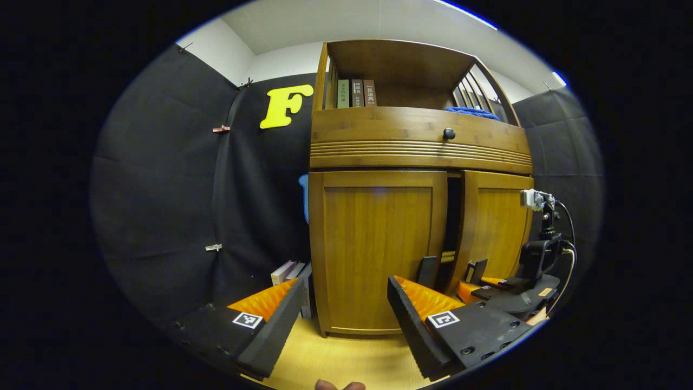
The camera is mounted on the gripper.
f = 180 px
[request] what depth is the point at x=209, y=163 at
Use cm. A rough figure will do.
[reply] Depth: 68 centimetres.
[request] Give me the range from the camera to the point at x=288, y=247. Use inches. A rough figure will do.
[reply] It's about 31 inches away.
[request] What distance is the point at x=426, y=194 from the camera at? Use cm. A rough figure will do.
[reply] About 32 centimetres.
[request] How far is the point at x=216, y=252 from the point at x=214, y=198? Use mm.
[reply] ~333 millimetres
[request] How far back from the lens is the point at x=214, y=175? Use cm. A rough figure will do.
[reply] Depth: 72 centimetres.
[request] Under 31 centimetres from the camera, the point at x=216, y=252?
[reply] No
